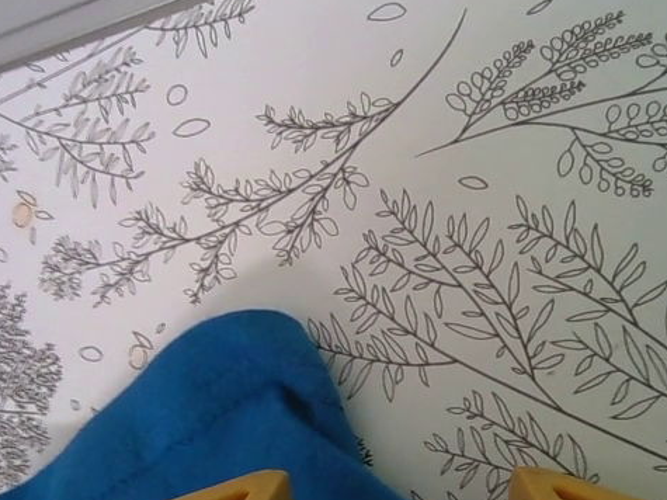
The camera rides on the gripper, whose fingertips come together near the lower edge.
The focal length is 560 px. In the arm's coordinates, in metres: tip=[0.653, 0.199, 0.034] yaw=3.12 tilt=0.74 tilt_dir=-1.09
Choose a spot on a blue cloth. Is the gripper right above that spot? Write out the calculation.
Blue cloth: at (229, 424)
Going straight down, the gripper lands at: (413, 491)
Gap right in the picture ≈ -0.036 m
Gap up in the picture ≈ 0.010 m
Picture right, in the arm's axes = (cos(yaw), sin(yaw)) = (cos(3.12), sin(3.12)) = (-1.000, 0.022)
Picture up, in the arm's axes = (-sin(yaw), cos(yaw)) = (-0.022, -1.000)
Move = gap right * picture right + gap up * picture up = -0.036 * (-1.000, 0.022) + 0.010 * (-0.022, -1.000) = (0.036, -0.011) m
New position = tip + move = (0.653, 0.199) + (0.036, -0.011) = (0.689, 0.188) m
Distance to move = sqrt(0.036^2 + (-0.011)^2) = 0.038 m
Lined up (within 0.02 m)? 0.038 >= 0.02, so no
